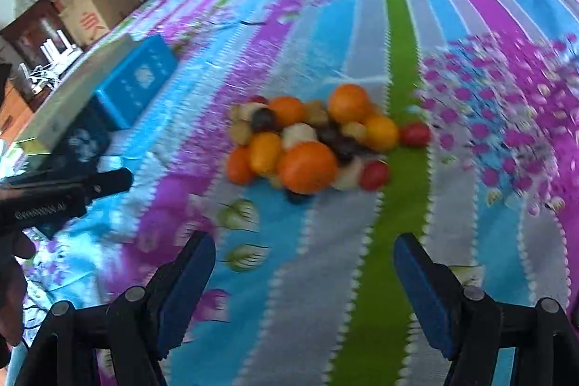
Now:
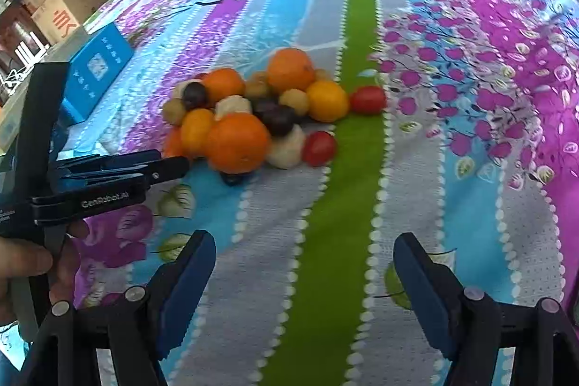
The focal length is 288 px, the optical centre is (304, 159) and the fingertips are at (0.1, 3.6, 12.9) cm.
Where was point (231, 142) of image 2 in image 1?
[304, 167]
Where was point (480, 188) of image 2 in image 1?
[505, 214]
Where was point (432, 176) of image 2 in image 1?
[468, 203]
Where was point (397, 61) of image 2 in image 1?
[437, 99]
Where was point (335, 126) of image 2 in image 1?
[386, 156]
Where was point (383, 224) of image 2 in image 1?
[429, 242]
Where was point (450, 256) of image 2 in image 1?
[481, 269]
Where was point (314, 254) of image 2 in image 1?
[373, 266]
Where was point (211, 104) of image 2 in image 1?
[278, 129]
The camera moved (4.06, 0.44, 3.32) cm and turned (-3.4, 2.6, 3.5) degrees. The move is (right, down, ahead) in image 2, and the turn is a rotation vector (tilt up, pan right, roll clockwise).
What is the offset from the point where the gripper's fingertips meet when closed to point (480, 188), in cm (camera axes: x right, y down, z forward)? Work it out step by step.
In image 1: (505, 214)
Lens distortion: too large to triangulate
Depth by eye ≈ 17.1 cm
Right of the camera ≈ 12.1 cm
Down from the camera ≈ 2.0 cm
From the fingertips = (right, down, depth) - fingertips = (12.1, 2.0, 17.1) - (0.1, 3.6, 12.9) = (12.0, -1.6, 4.2) cm
Between the fingers? no
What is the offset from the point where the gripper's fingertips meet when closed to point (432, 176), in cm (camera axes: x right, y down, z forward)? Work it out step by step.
In image 1: (468, 203)
Lens distortion: too large to triangulate
Depth by eye ≈ 19.2 cm
Right of the camera ≈ 9.2 cm
Down from the camera ≈ 1.2 cm
From the fingertips = (right, down, depth) - fingertips = (9.2, 1.2, 19.2) - (0.1, 3.6, 12.9) = (9.1, -2.4, 6.3) cm
Between the fingers? no
